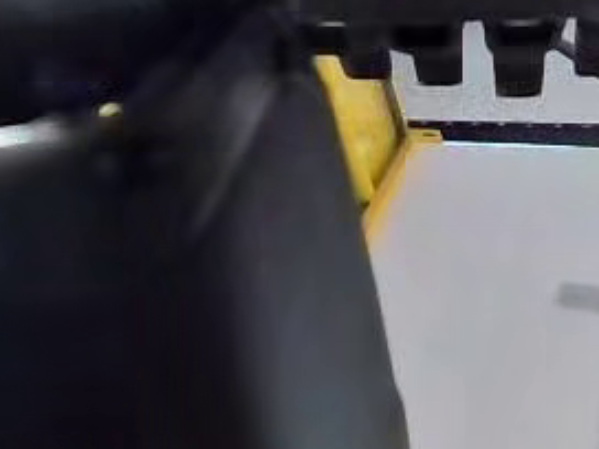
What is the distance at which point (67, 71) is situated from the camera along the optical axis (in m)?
0.054

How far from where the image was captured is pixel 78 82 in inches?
2.13

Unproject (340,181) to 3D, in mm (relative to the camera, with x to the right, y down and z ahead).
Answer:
(4, -4, 68)

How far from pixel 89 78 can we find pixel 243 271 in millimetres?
20

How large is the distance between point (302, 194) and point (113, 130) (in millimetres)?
18

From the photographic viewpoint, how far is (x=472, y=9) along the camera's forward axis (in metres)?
0.057

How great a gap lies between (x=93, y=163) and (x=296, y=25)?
0.023 metres

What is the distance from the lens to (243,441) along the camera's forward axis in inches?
2.59

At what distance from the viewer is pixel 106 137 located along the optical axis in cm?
4.9

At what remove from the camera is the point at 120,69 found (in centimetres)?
5.4

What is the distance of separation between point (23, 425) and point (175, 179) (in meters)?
0.023

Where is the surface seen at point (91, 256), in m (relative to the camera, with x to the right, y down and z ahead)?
(-0.015, 0.002, 0.053)

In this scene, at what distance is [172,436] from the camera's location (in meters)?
0.063

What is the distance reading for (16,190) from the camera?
0.049m

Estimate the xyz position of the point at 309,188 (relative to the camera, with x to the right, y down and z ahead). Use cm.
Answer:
(0.1, -0.3, 6.2)

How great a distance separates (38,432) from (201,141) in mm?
27

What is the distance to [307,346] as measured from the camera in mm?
66
